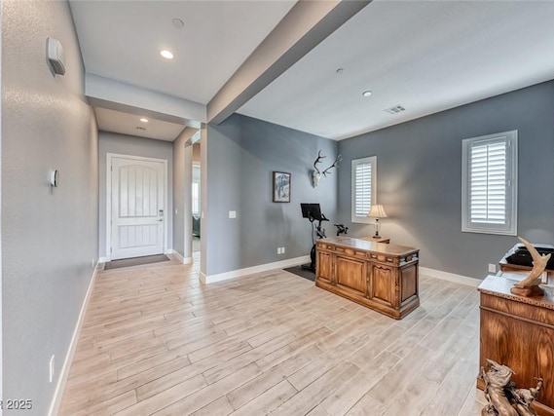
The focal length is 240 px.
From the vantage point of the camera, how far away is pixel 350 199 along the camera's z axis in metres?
5.44

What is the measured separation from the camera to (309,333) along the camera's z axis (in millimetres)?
2308

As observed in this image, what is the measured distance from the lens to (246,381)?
1721mm

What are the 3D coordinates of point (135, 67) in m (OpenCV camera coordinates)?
(-1.59, -1.59, 2.77)

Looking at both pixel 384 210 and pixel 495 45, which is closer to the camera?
pixel 495 45

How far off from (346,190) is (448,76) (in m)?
3.05

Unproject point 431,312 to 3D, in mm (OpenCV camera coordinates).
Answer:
(1830, 1226, 2685)

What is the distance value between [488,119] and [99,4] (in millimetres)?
4704

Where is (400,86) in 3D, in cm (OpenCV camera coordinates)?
(164, -160, 302)

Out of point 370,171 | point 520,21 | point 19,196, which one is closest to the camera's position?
point 19,196

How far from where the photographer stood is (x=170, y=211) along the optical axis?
594 cm

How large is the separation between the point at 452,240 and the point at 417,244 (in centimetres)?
57

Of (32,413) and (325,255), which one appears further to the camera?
(325,255)

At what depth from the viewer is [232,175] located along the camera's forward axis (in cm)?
408

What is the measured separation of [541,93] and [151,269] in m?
6.52

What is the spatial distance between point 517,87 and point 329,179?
3380 millimetres

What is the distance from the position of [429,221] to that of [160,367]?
4.27 meters

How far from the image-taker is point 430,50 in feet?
7.53

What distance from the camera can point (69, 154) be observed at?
2066mm

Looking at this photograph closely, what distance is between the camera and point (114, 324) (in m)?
2.55

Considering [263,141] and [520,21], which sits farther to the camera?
[263,141]

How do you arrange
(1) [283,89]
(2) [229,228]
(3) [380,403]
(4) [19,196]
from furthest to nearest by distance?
(2) [229,228]
(1) [283,89]
(3) [380,403]
(4) [19,196]

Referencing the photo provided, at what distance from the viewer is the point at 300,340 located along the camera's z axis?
2.20 metres
